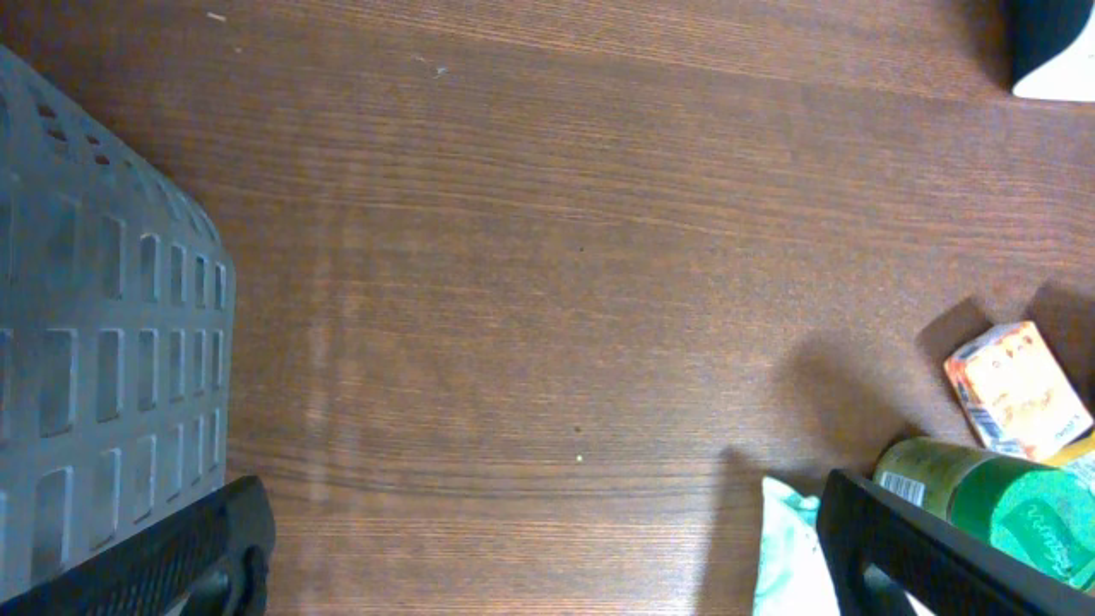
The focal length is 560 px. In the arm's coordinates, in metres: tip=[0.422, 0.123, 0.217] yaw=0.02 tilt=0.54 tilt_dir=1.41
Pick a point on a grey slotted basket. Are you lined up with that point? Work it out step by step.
Grey slotted basket: at (115, 264)
Going straight down, the gripper lands at: (502, 396)
Error right in the image ≈ -0.130 m
Error up in the image ≈ 0.052 m
Image right, in the arm's axes = (cos(yaw), sin(yaw)) = (cos(0.02), sin(0.02)) = (1.000, 0.020)
Image up, in the arm's axes = (-sin(yaw), cos(yaw)) = (-0.020, 1.000)
Move = error right × image right + error up × image up = -0.130 × (1.000, 0.020) + 0.052 × (-0.020, 1.000) = (-0.131, 0.049) m
Target = tip + move = (0.422, 0.123) + (-0.131, 0.049) = (0.291, 0.172) m
Length of the move = √((-0.131)² + 0.049²) = 0.140 m
Lined up (within 0.02 m)? 0.140 ≥ 0.02, so no
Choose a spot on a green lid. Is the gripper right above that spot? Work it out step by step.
Green lid: at (1023, 505)
Going straight down, the gripper lands at: (502, 396)
Error right in the image ≈ 0.252 m
Error up in the image ≈ -0.046 m
Image right, in the arm's axes = (cos(yaw), sin(yaw)) = (cos(0.02), sin(0.02)) = (1.000, 0.020)
Image up, in the arm's axes = (-sin(yaw), cos(yaw)) = (-0.020, 1.000)
Move = error right × image right + error up × image up = 0.252 × (1.000, 0.020) + (-0.046) × (-0.020, 1.000) = (0.253, -0.041) m
Target = tip + move = (0.422, 0.123) + (0.253, -0.041) = (0.675, 0.082) m
Length of the move = √(0.253² + (-0.041)²) = 0.256 m
Lined up (within 0.02 m)? 0.256 ≥ 0.02, so no
